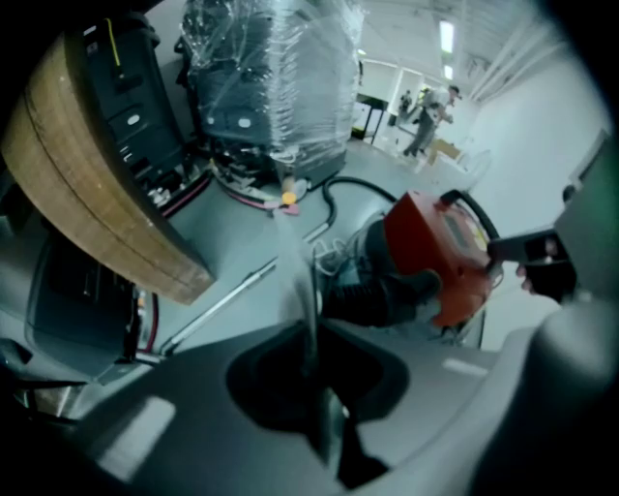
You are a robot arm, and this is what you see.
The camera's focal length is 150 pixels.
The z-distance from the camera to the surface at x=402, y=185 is 40 in.
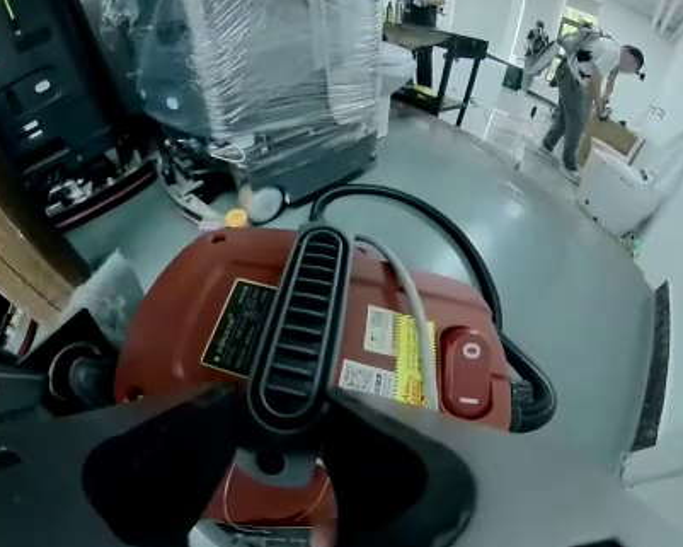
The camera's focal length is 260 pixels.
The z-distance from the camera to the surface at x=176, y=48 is 14 in.
